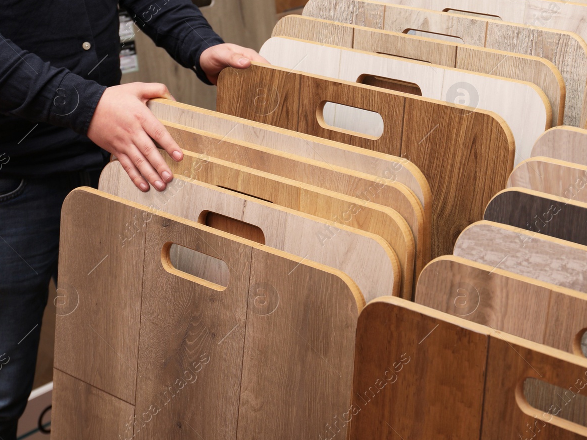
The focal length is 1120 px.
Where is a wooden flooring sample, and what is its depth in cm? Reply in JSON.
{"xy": [398, 138], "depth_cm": 131.8}
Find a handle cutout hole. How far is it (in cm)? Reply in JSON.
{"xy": [574, 409], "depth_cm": 106.4}
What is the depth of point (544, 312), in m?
1.03
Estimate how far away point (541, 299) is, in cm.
102.7
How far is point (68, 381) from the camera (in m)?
1.32
